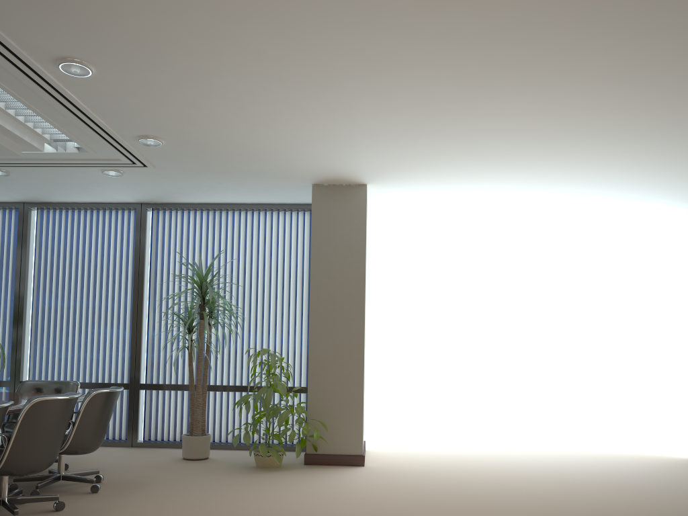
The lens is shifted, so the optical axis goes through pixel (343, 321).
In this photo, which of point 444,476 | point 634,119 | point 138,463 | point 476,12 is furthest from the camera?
point 138,463

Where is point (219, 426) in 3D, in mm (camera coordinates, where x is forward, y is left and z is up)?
(7316, 1539, -1308)

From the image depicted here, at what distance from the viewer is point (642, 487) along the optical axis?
548 centimetres

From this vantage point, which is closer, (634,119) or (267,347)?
(634,119)

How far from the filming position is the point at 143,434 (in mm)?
7424

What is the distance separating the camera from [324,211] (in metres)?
6.47

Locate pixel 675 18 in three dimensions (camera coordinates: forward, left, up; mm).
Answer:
(3254, -1821, 1662)

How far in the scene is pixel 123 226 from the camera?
760 centimetres

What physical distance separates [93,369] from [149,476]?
2.45 m

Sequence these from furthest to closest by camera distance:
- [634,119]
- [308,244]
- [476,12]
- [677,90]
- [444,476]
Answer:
[308,244] > [444,476] > [634,119] > [677,90] > [476,12]

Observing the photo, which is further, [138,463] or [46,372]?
[46,372]

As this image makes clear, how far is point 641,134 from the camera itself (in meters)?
4.92

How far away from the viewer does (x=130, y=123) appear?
4.88 meters

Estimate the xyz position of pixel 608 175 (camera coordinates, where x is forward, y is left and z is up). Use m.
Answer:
(6.02, -2.69, 1.48)

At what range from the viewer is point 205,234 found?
748cm

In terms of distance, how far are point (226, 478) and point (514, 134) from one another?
4.00 metres

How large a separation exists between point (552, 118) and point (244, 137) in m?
2.54

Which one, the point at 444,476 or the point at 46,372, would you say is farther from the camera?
the point at 46,372

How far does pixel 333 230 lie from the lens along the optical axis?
254 inches

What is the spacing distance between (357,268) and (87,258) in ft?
11.9

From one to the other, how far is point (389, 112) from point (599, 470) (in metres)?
4.33

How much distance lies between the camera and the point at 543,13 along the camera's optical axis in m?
3.23

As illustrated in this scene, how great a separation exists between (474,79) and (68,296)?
19.1 feet
